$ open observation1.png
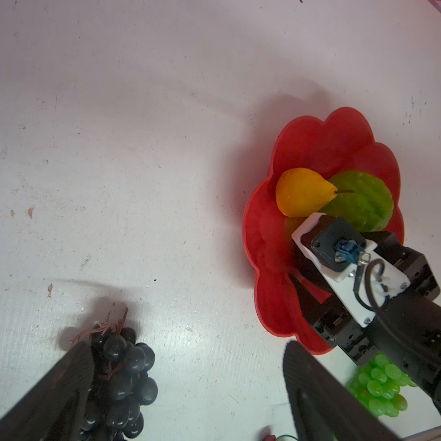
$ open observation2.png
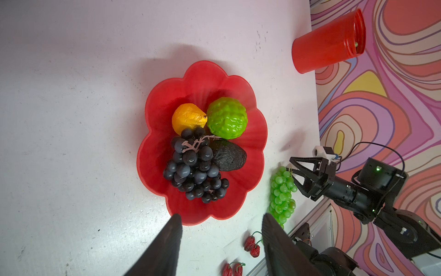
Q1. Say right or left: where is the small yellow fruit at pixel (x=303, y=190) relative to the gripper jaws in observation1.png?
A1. Right

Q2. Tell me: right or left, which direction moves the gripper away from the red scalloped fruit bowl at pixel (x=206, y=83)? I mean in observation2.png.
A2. Right

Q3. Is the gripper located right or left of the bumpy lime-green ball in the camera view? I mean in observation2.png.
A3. Left

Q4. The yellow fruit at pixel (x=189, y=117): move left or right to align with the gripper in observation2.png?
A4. Right

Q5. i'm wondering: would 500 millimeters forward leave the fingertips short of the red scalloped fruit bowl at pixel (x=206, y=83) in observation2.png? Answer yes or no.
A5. No

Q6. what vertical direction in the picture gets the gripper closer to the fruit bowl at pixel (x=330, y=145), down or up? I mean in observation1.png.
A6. Up

